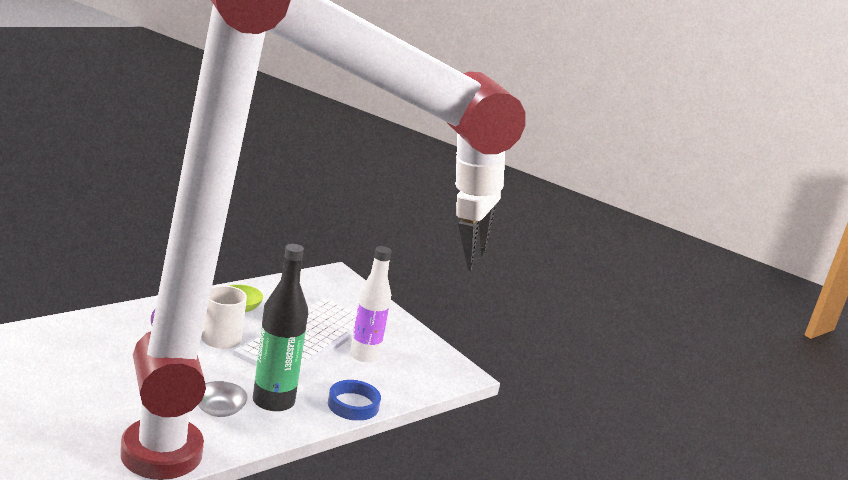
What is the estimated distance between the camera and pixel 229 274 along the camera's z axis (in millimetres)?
3521

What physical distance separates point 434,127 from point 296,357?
3688 mm

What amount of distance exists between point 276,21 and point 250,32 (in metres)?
0.04

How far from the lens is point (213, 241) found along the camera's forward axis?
1411 millimetres

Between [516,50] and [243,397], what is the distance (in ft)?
11.49

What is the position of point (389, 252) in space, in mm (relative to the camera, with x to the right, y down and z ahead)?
(-65, 23, 1868)

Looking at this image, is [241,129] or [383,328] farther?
[383,328]

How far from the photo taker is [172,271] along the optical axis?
1419mm

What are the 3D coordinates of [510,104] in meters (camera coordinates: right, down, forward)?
(0.126, -0.197, 1.450)

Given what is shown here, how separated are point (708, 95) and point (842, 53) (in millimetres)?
584

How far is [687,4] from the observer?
173.59 inches

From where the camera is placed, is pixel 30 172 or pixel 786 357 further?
pixel 30 172

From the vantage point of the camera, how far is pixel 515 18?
4882 mm

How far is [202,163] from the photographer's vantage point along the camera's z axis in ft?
4.44

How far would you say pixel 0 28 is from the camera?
5.73 metres

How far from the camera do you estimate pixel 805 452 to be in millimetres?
3128
